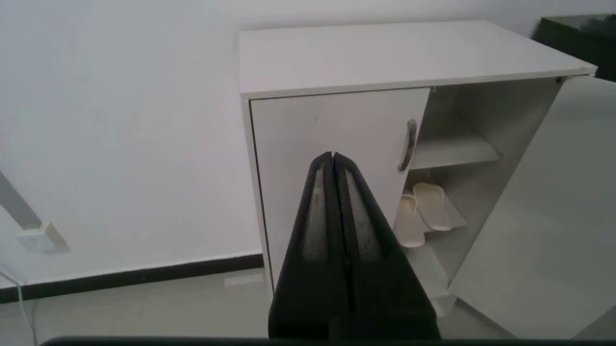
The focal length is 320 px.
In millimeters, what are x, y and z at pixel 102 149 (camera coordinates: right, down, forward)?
(-453, -60, 699)

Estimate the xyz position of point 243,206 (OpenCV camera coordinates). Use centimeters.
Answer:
(-17.6, 8.3, 88.8)

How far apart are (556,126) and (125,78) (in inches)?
30.69

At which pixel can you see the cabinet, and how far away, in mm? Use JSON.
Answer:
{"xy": [386, 53], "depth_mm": 481}

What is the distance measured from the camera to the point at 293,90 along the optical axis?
1.271 feet

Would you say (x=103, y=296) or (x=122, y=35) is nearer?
(x=122, y=35)

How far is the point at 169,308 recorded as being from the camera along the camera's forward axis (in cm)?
96.6

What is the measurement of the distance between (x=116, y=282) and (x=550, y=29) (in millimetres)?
1332

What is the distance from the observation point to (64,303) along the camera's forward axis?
967 millimetres

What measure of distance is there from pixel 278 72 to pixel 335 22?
0.270m

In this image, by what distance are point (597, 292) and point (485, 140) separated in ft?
1.151

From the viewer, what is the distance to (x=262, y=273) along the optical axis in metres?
1.048

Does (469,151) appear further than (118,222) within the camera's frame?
No

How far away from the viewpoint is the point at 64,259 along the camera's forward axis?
89.8 cm

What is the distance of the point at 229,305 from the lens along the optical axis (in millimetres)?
977

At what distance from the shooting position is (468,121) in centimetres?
74.2

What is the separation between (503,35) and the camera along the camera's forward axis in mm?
588

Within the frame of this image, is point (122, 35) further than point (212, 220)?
No
